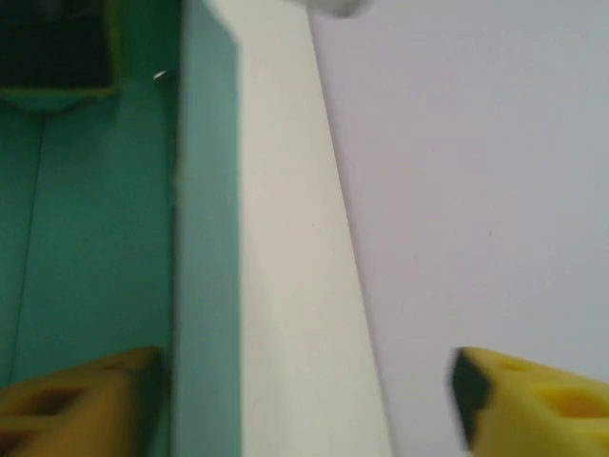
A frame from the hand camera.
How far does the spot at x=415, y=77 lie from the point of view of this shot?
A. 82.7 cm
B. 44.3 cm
B
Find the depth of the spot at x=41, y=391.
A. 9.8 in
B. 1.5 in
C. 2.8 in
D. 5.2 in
C
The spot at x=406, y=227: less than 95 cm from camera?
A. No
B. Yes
B
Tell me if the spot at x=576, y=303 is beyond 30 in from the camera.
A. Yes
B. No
B
